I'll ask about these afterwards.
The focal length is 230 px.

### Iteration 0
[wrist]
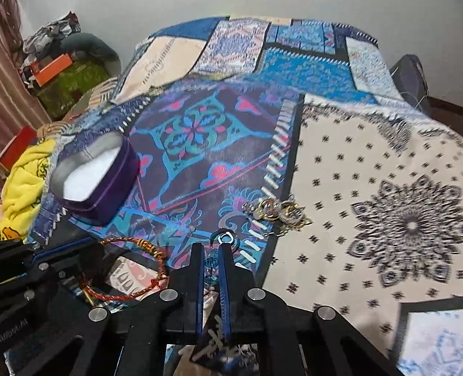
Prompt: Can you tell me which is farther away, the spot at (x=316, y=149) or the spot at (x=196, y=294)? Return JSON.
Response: {"answer": "spot at (x=316, y=149)"}

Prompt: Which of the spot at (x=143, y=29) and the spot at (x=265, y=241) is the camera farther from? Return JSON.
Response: {"answer": "spot at (x=143, y=29)"}

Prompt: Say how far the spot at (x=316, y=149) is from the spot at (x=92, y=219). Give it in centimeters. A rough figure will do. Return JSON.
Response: {"answer_cm": 21}


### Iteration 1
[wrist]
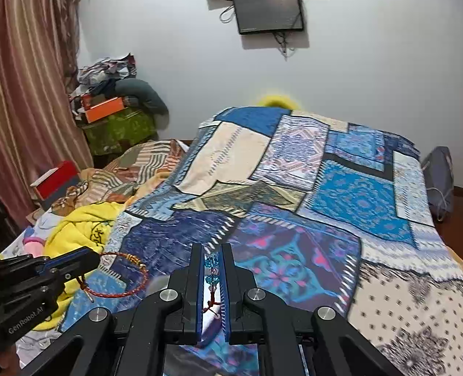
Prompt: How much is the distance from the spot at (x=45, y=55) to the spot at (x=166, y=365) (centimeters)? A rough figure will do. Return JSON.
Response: {"answer_cm": 216}


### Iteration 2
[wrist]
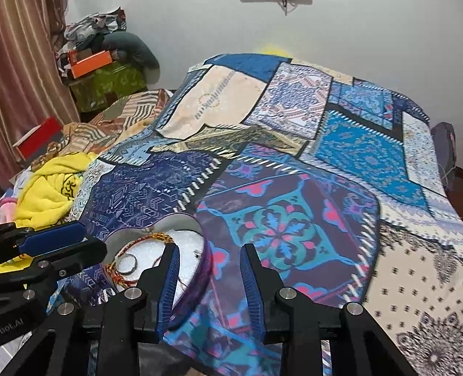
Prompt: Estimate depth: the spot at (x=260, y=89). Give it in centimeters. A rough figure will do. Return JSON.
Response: {"answer_cm": 57}

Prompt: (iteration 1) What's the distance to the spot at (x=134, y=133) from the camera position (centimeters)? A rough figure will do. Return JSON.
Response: {"answer_cm": 156}


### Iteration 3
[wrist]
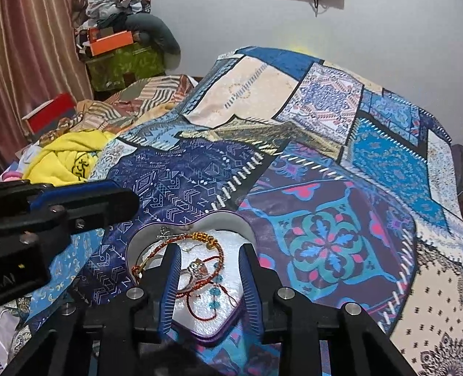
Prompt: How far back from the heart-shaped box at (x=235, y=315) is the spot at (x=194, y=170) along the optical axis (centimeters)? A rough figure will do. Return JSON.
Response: {"answer_cm": 12}

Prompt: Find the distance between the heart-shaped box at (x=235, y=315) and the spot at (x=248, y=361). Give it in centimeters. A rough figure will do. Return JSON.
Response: {"answer_cm": 4}

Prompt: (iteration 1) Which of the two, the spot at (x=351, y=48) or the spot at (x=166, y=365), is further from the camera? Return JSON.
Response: {"answer": "spot at (x=351, y=48)"}

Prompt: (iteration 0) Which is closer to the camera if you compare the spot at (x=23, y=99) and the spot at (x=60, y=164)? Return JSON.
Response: {"answer": "spot at (x=60, y=164)"}

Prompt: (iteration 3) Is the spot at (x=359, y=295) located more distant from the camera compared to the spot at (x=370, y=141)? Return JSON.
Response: {"answer": false}

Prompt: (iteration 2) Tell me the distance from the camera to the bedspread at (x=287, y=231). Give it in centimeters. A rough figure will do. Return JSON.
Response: {"answer_cm": 21}

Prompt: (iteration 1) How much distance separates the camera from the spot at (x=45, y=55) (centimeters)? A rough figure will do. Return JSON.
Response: {"answer_cm": 114}

